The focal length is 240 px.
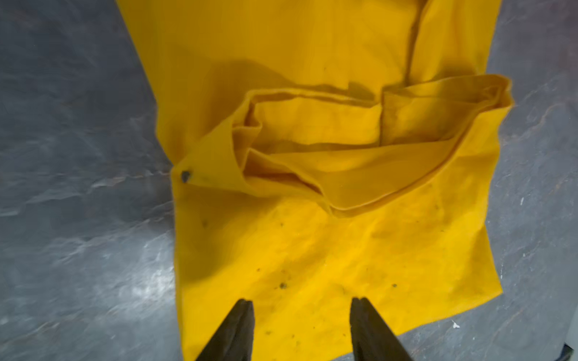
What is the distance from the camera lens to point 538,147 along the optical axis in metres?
0.249

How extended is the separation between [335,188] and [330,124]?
0.032 meters

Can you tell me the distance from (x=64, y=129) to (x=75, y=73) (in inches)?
0.80

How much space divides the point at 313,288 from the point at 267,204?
0.197ft

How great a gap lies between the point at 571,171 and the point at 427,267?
322 mm

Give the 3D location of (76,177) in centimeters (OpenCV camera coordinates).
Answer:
(-8.5, -0.1, 10.2)

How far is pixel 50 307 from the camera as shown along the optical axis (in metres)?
0.112

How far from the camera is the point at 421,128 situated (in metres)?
0.144

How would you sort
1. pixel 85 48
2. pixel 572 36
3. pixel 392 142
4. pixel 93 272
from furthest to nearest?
pixel 572 36 > pixel 392 142 > pixel 93 272 > pixel 85 48

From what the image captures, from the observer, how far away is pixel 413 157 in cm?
13.8

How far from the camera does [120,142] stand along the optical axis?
10.5 centimetres

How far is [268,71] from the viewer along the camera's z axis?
0.355 ft

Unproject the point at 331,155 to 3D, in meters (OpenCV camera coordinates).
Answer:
(0.023, -0.013, 0.129)

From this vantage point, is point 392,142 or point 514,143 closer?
point 392,142

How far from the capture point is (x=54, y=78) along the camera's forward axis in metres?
0.091

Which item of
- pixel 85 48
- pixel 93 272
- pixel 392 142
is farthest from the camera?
pixel 392 142

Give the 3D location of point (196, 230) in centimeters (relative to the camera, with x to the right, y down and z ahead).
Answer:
(-4.1, 2.1, 11.3)

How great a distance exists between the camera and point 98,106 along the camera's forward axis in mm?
98

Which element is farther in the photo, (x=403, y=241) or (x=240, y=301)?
(x=403, y=241)

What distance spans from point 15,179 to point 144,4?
7.8 centimetres

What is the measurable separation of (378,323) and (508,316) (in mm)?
413

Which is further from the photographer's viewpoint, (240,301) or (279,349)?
(279,349)

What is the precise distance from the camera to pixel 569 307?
1.547 feet
